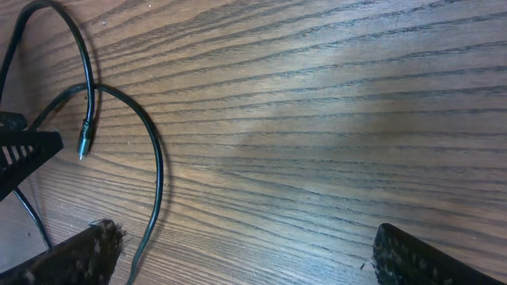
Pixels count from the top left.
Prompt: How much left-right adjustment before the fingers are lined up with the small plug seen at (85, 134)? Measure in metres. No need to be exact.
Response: 0.14 to the left

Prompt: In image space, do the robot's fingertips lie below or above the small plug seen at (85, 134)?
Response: below

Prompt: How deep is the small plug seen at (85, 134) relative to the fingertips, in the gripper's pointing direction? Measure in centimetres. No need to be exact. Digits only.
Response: 13

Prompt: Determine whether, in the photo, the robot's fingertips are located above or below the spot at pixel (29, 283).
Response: above

